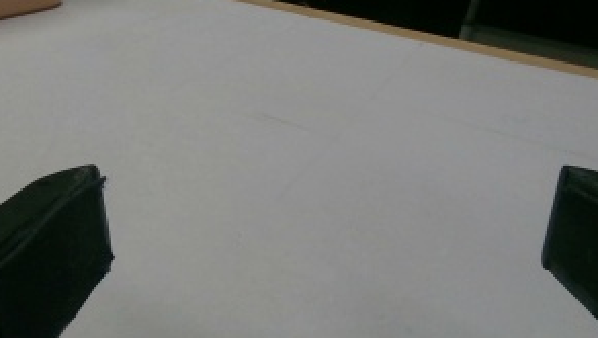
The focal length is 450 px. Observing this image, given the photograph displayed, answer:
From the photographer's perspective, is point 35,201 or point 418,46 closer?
point 35,201

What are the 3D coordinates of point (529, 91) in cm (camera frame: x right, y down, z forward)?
(17.5, -5.9, 34.1)

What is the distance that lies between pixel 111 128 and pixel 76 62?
0.11 metres

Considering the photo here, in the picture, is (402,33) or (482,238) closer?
(482,238)

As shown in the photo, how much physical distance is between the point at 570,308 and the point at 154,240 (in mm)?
164

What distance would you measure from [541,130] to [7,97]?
1.124ft

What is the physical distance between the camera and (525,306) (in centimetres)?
17.0

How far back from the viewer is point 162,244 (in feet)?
0.59

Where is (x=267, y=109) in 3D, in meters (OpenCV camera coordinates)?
(-0.020, -0.038, 0.285)

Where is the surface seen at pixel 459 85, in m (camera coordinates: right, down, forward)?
(0.122, -0.064, 0.341)

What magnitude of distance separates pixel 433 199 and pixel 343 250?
61 millimetres

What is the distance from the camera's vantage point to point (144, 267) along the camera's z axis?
17.0 centimetres

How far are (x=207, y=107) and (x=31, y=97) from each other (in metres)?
0.11

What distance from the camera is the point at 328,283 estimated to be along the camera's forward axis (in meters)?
0.17

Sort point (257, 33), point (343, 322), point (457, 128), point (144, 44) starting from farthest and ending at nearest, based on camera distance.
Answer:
point (257, 33), point (144, 44), point (457, 128), point (343, 322)

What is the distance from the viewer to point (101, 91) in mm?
290

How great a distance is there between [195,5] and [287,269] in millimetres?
387

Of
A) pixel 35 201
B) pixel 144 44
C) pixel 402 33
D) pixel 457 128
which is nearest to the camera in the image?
pixel 35 201

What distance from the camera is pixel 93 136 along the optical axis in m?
0.24

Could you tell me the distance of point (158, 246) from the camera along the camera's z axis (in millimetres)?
179

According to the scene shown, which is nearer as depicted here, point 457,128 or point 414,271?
point 414,271

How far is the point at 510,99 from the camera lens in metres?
0.33

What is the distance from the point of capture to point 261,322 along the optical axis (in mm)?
154
